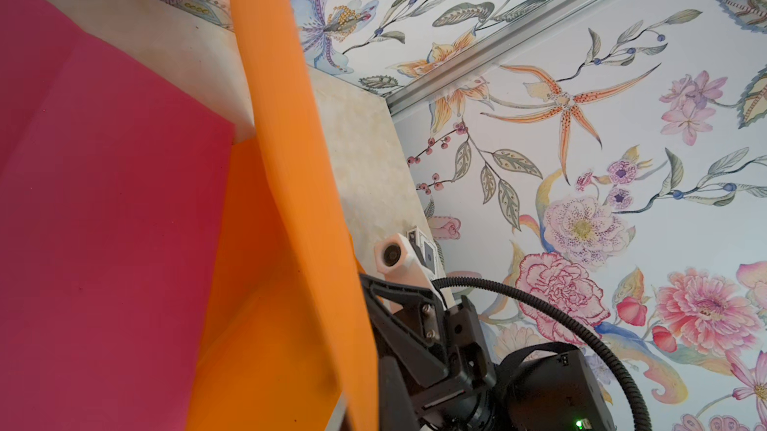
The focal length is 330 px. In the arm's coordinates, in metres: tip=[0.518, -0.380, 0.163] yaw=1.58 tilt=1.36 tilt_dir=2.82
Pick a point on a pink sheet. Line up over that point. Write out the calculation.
Pink sheet: at (72, 159)
Going straight down, the gripper lands at: (129, 424)
Gap right in the picture ≈ -0.078 m
Gap up in the picture ≈ 0.103 m
Picture right, in the arm's axes = (cos(yaw), sin(yaw)) = (cos(1.58), sin(1.58)) = (-0.009, 1.000)
Picture up, in the arm's axes = (-sin(yaw), cos(yaw)) = (-1.000, -0.009)
Move = gap right · picture right + gap up · picture up = -0.078 · (-0.009, 1.000) + 0.103 · (-1.000, -0.009) = (-0.102, -0.079) m
Goal = tip + move = (0.518, -0.380) + (-0.102, -0.079) = (0.416, -0.459) m
Distance to move = √((-0.102)² + (-0.079)²) = 0.129 m
Lined up before moving (within 0.02 m)? 0.129 ≥ 0.02, so no
